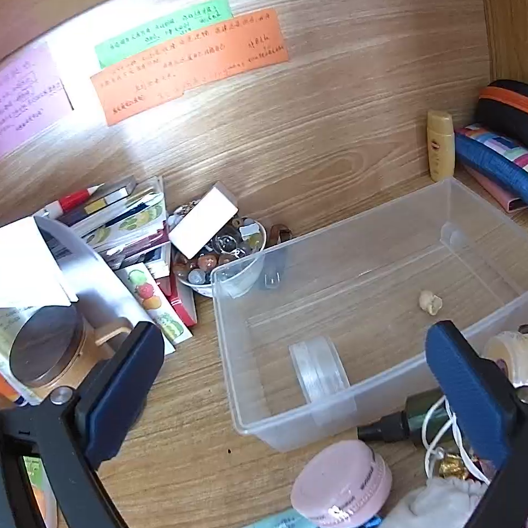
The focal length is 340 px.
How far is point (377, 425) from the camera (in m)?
0.202
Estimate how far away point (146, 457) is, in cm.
22.8
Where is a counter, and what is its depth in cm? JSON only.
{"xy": [187, 457], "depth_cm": 22.6}
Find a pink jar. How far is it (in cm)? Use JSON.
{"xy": [339, 482], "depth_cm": 14.6}
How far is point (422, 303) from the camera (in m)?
0.283
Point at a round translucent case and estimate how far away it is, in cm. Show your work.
Location: (320, 367)
Edge pixels: (296, 375), (340, 359)
Size in pixels = sqrt((340 - 296)**2 + (375 - 359)**2) = 47 px
Physical size ~ 3.0 cm
Distance = focal length * physical size / size in pixels = 340 * 3.0 / 47 = 21.7 cm
